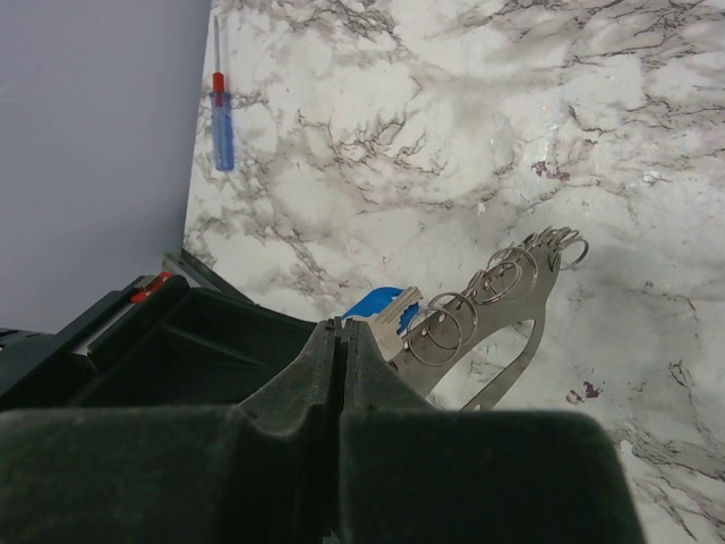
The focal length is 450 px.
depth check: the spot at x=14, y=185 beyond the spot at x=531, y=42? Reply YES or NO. YES.
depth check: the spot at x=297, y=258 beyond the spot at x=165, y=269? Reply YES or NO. NO.
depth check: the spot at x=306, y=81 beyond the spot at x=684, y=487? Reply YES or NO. YES.
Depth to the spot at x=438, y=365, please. 18 cm.
